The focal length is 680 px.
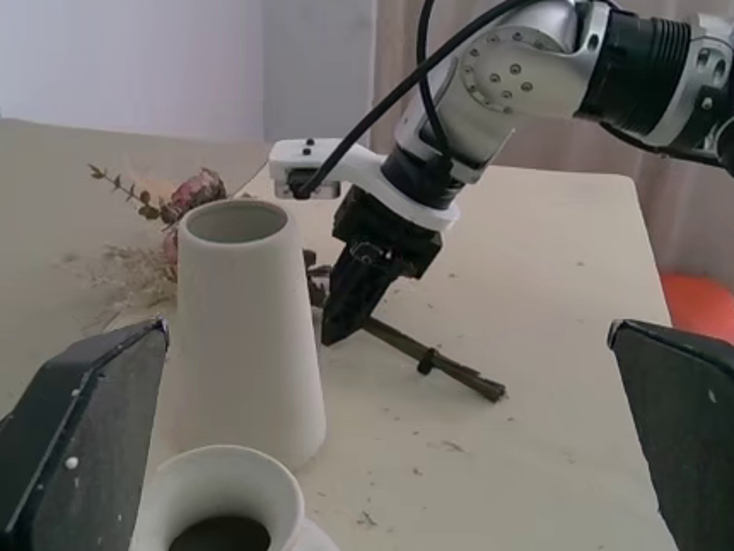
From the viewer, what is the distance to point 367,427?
0.395 meters

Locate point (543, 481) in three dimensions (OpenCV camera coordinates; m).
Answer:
(0.094, 0.111, 0.364)

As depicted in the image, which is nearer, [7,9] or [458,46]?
[458,46]

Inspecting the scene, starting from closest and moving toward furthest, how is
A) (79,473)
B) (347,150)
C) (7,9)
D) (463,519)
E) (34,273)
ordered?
(79,473) → (463,519) → (347,150) → (34,273) → (7,9)

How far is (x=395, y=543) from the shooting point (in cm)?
32.5

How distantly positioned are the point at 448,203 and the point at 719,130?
14.9 centimetres

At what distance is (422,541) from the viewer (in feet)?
1.068

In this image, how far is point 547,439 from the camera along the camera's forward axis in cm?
39.1

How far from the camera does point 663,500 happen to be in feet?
0.306

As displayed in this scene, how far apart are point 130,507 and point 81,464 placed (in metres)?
0.020

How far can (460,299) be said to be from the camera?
0.522 m

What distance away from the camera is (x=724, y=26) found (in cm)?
34.8

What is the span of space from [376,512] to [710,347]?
0.926 ft

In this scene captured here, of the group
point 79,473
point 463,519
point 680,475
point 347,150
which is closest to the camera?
point 79,473

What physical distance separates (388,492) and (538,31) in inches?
9.70

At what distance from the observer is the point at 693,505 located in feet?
0.280

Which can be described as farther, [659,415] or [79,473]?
[659,415]

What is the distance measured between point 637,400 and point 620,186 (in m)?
0.686

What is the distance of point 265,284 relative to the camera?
30.6 cm

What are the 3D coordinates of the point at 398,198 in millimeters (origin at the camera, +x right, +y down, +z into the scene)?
(19, -46, 412)

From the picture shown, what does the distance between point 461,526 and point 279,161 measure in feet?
0.768

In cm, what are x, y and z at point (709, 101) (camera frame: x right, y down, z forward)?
(16.9, -8.6, 34.5)
